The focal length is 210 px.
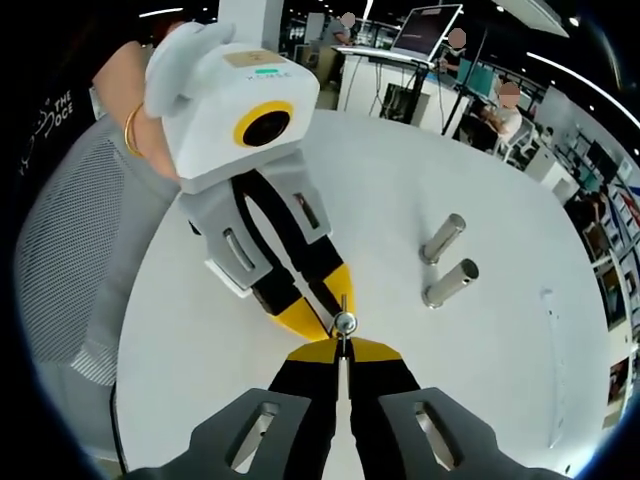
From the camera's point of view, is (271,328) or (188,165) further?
(271,328)

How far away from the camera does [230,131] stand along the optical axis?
0.066 m

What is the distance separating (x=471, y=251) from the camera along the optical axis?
238 mm

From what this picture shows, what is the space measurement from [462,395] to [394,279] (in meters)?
0.145

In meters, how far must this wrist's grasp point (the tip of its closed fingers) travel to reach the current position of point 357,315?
0.055

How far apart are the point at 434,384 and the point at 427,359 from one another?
2.7 centimetres

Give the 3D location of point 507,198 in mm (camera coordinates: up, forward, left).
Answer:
(100, 344, -388)

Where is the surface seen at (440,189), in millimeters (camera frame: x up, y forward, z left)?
(87, 303, -173)

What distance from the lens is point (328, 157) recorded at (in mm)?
306

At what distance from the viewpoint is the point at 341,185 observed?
27.1 cm

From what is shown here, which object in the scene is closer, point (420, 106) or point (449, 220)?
point (449, 220)

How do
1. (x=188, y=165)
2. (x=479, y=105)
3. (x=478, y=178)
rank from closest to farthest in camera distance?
(x=188, y=165), (x=478, y=178), (x=479, y=105)

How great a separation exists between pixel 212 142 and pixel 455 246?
27.0cm

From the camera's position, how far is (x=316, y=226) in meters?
0.135

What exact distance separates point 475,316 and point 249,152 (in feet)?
0.830

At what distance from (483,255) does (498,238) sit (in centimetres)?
6.8

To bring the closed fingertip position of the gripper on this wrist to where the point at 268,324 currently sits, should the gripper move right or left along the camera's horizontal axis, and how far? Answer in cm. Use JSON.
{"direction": "left", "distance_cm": 5.8}

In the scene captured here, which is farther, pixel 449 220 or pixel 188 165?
pixel 449 220

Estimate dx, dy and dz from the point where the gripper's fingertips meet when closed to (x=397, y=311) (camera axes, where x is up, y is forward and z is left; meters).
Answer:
(-0.001, 0.058, -0.056)

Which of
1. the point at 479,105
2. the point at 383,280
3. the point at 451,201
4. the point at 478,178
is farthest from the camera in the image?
the point at 479,105

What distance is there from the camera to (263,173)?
12.0 cm

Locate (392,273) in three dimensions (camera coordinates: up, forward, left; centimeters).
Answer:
(-3.0, 20.6, -6.0)

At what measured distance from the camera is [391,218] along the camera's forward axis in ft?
0.816

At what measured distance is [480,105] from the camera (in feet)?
4.866

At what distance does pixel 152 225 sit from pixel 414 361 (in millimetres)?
358

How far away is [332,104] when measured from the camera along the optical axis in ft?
7.434

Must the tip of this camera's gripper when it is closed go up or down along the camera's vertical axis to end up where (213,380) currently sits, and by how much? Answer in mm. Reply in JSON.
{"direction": "down", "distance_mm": 51}
